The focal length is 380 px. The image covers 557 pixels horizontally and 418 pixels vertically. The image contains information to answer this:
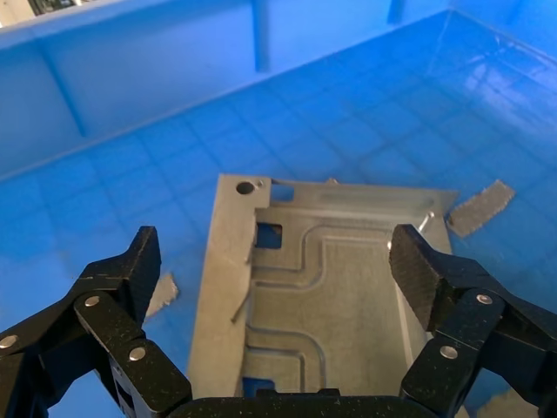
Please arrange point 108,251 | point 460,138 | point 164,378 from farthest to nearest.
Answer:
1. point 460,138
2. point 108,251
3. point 164,378

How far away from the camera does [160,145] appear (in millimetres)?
323

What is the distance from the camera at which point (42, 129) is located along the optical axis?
0.285 metres

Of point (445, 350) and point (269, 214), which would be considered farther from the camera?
point (269, 214)

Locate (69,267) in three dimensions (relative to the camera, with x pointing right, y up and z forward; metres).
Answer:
(-0.143, -0.040, 0.247)

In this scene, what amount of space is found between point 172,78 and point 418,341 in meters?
0.276

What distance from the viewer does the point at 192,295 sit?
0.240m

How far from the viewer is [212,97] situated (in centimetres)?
36.3

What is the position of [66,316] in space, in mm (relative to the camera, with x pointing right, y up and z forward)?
(-60, -30, 102)

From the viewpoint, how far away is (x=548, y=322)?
0.103 meters

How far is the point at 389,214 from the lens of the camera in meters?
0.275

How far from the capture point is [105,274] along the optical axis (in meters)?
0.118

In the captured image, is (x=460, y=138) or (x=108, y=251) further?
(x=460, y=138)

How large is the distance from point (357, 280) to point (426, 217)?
72 mm

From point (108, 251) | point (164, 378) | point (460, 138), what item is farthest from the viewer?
point (460, 138)

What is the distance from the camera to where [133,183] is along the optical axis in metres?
0.296

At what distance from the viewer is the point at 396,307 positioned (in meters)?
0.236

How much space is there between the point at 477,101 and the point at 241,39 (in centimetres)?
23.1

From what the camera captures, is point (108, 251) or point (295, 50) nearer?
point (108, 251)

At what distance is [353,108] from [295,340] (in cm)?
23.0

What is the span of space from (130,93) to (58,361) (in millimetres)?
263

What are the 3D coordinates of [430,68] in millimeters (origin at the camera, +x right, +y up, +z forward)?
(157, 147, 409)

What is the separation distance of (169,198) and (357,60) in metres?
0.257
